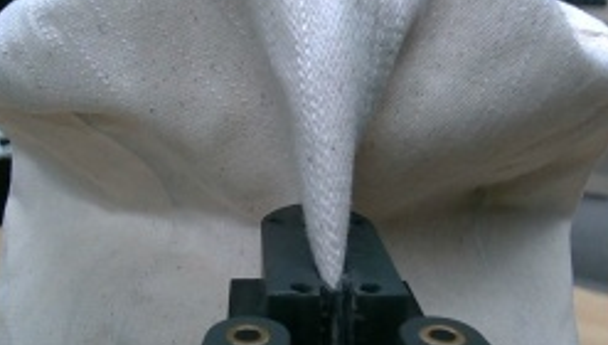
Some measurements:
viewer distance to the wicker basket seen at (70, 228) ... no wicker basket in this image
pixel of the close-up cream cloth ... (299, 80)
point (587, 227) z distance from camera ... 75.9 inches
